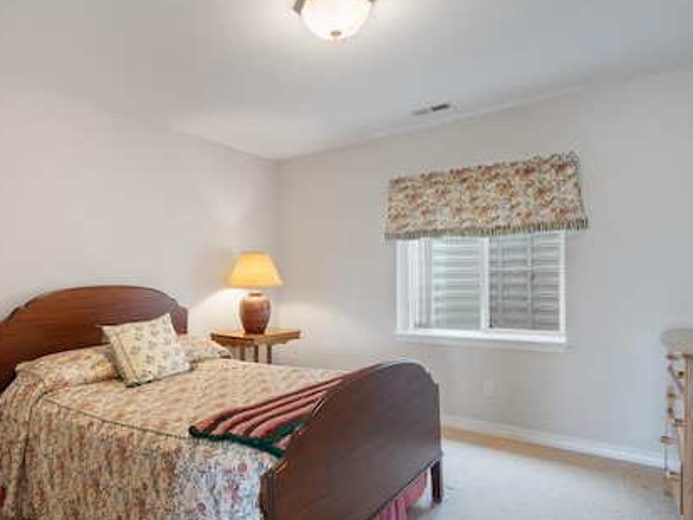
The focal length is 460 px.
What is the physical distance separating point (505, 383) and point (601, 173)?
1.53 meters

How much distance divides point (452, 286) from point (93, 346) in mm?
2720

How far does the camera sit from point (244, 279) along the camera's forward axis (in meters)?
3.68

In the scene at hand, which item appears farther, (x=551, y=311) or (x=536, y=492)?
(x=551, y=311)

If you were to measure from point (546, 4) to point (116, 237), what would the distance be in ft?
9.10

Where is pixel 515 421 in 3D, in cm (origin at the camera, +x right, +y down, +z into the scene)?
(118, 116, 340)

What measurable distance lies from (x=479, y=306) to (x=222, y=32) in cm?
264

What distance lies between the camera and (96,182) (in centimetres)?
291

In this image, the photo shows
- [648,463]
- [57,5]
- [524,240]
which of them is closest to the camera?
[57,5]

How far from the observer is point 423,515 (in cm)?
230

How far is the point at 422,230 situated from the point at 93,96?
2507 mm

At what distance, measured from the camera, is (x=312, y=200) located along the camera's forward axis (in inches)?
170

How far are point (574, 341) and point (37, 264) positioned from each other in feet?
11.4

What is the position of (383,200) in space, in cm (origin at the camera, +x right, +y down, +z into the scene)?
(28, -49, 394)

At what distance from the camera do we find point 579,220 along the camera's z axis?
3.18 metres

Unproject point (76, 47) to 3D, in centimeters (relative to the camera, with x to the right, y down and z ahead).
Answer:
(-140, -109, 224)

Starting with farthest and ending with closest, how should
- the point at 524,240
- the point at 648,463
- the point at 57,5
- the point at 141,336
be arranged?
the point at 524,240 → the point at 648,463 → the point at 141,336 → the point at 57,5

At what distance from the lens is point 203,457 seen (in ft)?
4.64

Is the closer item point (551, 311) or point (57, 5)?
point (57, 5)

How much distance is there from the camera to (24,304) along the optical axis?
8.11ft

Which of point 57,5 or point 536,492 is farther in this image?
point 536,492

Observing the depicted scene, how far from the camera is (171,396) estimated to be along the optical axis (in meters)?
2.05

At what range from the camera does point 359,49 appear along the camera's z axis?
8.14 ft
